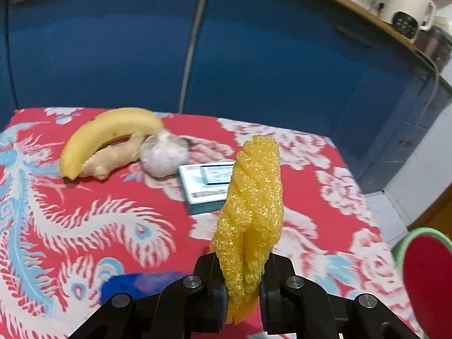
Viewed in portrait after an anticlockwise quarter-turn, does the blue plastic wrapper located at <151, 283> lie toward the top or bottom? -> bottom
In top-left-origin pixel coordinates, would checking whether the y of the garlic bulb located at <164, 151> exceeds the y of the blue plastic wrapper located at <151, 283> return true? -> no
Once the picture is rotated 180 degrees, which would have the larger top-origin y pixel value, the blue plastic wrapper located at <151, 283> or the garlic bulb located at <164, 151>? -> the garlic bulb
